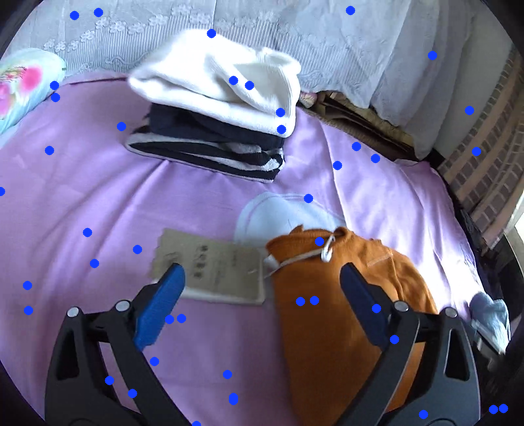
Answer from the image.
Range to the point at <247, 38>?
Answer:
about 14.2 inches
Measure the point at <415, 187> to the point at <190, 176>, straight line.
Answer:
about 20.0 inches
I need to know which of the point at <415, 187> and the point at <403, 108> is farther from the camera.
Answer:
the point at <403, 108>
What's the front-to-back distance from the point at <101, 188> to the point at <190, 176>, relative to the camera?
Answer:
about 2.7 inches
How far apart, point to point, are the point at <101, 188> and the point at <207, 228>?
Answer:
about 4.6 inches
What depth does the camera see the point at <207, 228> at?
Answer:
about 6.8 inches
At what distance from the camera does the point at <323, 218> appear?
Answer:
about 9.4 inches
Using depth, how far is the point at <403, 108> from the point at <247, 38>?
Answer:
about 20.9 inches
